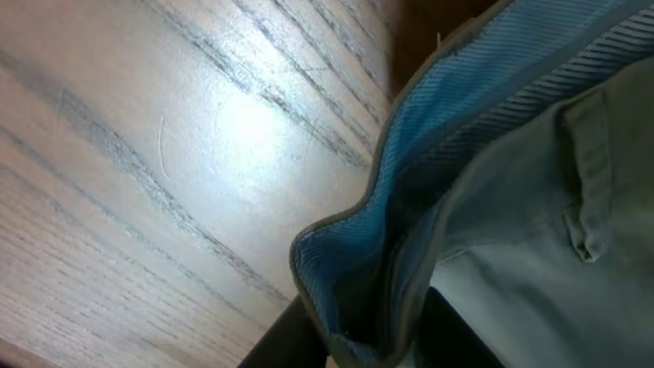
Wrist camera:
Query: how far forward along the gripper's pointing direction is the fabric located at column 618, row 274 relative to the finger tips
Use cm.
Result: About 4.0 centimeters, forward only.
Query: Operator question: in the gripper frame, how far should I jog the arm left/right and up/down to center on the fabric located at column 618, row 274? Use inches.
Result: Shift 3.2 inches to the right and 1.0 inches down.
